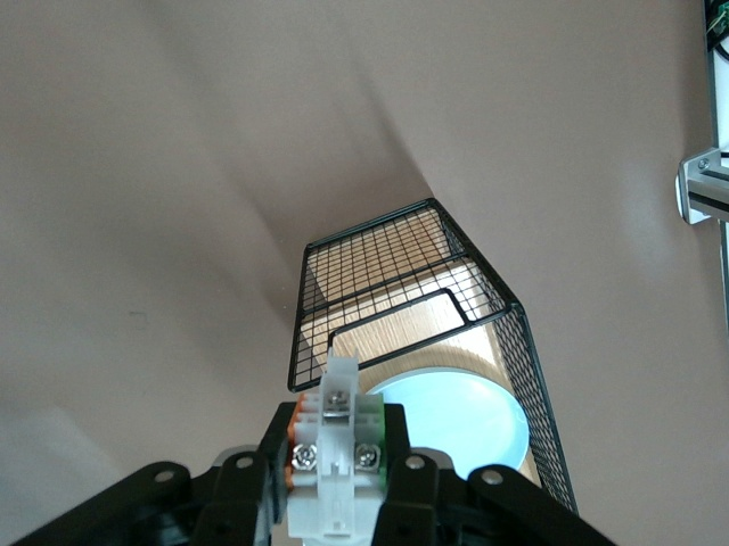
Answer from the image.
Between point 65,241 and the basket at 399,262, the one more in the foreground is the basket at 399,262.
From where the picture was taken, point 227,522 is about 3.4 inches away.
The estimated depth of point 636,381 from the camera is 24.8 inches.
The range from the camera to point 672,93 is 18.3 inches.
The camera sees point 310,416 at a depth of 5.6 inches.
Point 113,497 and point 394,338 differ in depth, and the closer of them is point 113,497.
